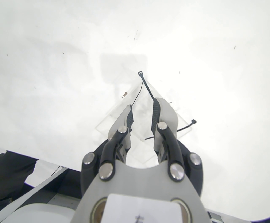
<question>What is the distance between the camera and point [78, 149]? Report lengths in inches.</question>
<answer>It's roughly 7.3 in from the lens.</answer>
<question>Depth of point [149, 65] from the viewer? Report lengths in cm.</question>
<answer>Maybe 13.4 cm.</answer>
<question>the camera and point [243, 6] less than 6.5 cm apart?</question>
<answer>nope</answer>
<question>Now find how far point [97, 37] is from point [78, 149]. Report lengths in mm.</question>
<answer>I get 200 mm.</answer>
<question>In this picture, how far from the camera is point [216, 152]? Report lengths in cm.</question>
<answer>Point [216, 152] sits about 19.0 cm away.</answer>
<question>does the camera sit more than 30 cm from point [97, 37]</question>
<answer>nope</answer>
